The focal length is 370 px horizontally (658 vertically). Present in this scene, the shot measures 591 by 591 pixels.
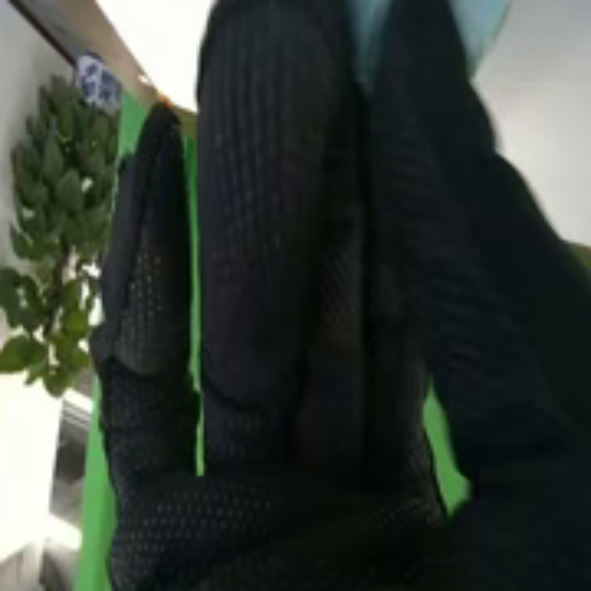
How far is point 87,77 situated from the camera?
8.517 ft

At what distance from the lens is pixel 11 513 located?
2889mm

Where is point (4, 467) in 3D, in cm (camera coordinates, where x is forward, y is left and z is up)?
(274.1, 226.8, -75.9)

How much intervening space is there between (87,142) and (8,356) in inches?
39.57

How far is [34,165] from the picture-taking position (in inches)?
95.23

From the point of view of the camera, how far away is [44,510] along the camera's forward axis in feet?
10.69

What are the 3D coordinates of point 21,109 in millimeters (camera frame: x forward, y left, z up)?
(2404, 1880, 715)

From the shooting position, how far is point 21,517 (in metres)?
3.00

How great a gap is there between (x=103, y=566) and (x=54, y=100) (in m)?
2.15

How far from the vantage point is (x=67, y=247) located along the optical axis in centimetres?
259.0

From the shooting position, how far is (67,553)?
347.8 cm

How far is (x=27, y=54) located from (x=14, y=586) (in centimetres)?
251.9

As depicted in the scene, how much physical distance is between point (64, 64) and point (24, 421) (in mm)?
1623

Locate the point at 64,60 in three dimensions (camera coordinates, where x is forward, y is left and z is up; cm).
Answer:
(265.2, 173.7, 99.1)

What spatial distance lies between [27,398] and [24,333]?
0.48 m

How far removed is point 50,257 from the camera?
2514mm

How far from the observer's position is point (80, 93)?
2592mm
